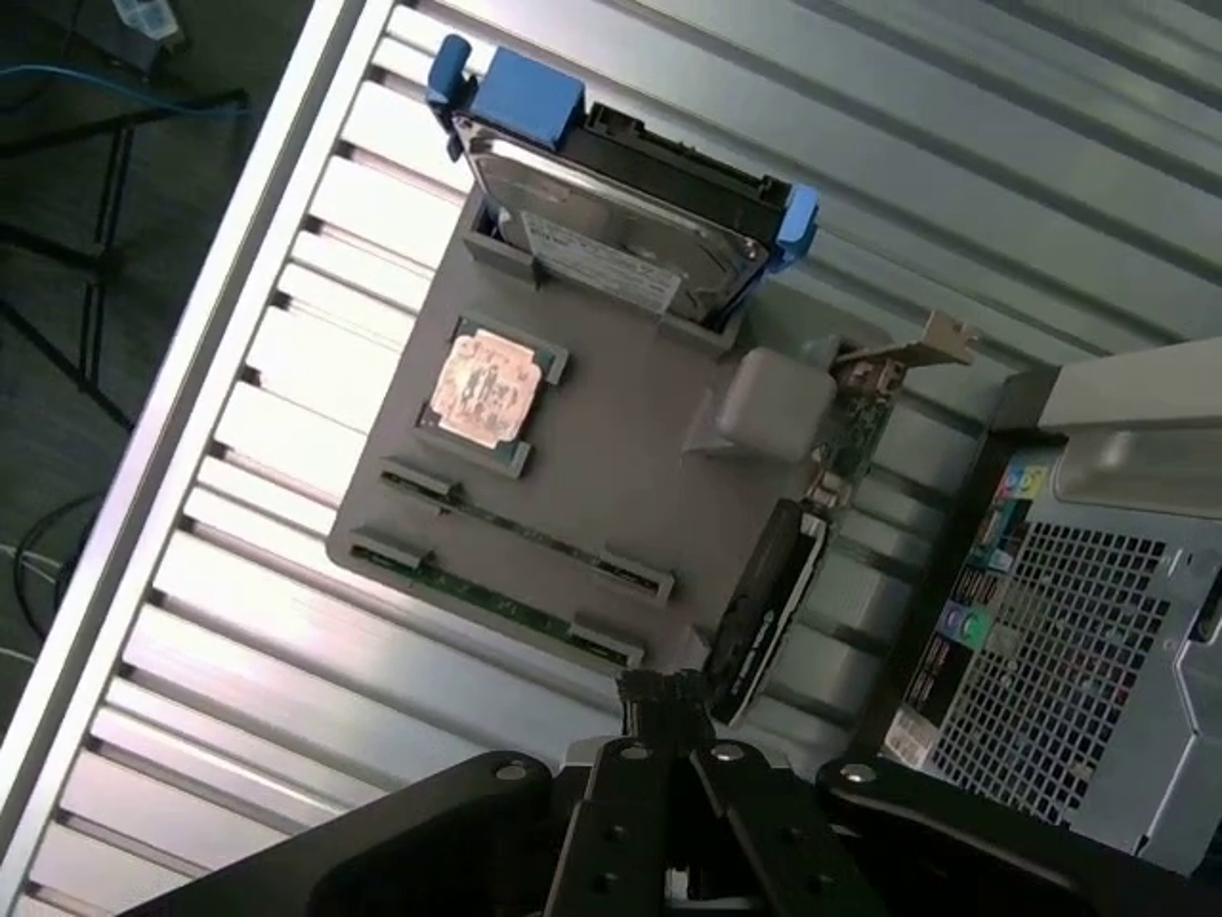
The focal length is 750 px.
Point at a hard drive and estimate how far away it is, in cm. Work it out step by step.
Pixel: (621, 211)
Edge pixels: (438, 117), (772, 273)
Size in the image = √((772 - 438)² + (273 - 117)²) = 369 px
True size ≈ 11.2 cm
Distance from the camera = focal length · true size / size in the image = 750 · 11.2 / 369 = 22.8 cm
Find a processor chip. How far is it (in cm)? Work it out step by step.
Pixel: (489, 377)
Edge pixels: (464, 438), (507, 338)
Size in the image = √((507 - 464)² + (438 - 338)²) = 109 px
True size ≈ 5.0 cm
Distance from the camera = focal length · true size / size in the image = 750 · 5.0 / 109 = 34.4 cm
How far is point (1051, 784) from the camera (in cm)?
24.8
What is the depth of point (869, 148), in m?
0.37
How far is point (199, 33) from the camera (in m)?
1.19
